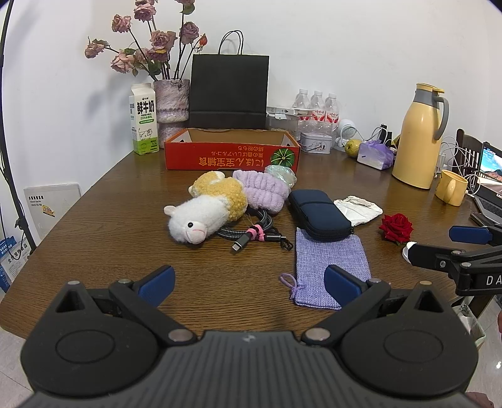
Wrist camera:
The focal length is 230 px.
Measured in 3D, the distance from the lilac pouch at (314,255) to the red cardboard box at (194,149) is 37.8 cm.
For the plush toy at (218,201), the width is 11.5 cm.
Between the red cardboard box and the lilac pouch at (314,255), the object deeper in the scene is the red cardboard box.
